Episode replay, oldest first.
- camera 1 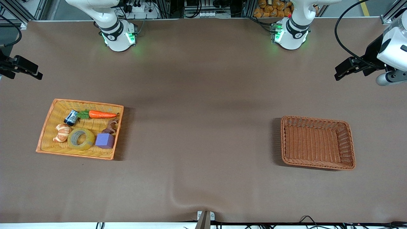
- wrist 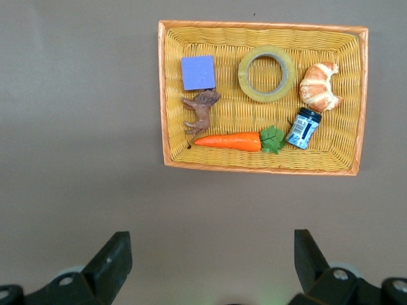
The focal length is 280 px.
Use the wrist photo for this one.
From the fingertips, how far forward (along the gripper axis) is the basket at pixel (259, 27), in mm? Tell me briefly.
Close to 376 mm.
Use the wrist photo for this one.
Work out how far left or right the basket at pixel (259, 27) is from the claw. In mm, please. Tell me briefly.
That's 65 mm right.
